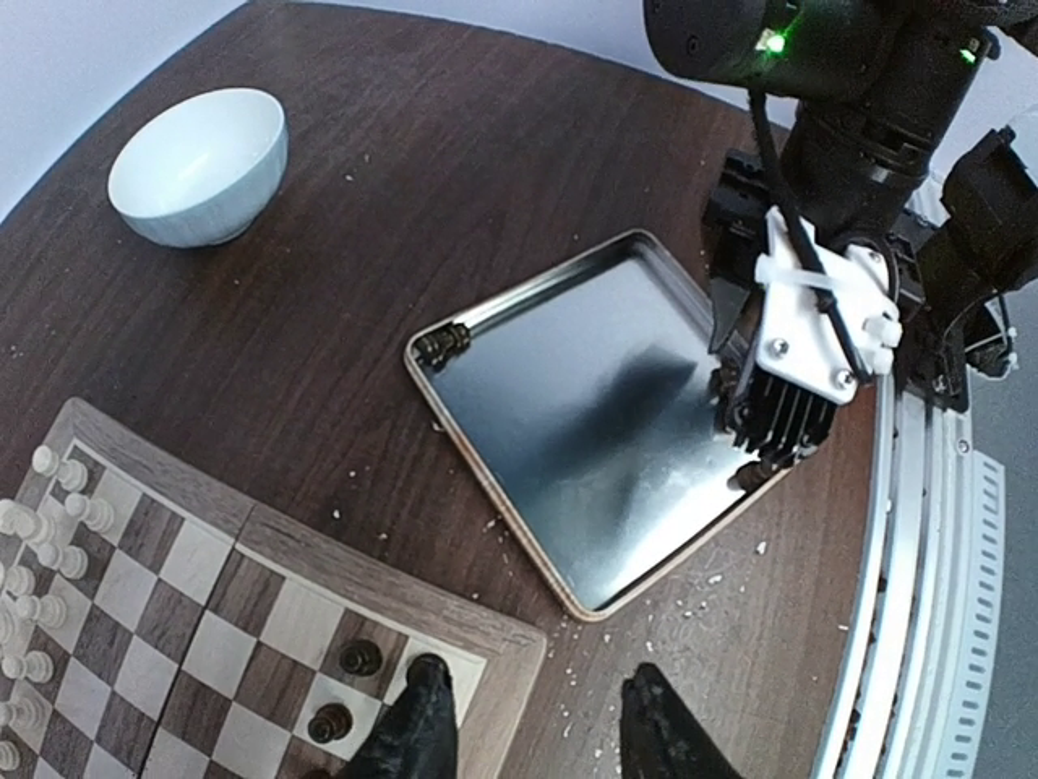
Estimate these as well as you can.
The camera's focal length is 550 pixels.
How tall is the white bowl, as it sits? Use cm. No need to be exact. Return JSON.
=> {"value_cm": 7}
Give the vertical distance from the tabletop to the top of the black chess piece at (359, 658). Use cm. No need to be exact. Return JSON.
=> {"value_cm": 3}
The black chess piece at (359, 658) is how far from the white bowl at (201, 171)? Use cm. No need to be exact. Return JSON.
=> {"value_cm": 32}
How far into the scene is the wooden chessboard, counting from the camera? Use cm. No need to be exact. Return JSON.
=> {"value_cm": 19}
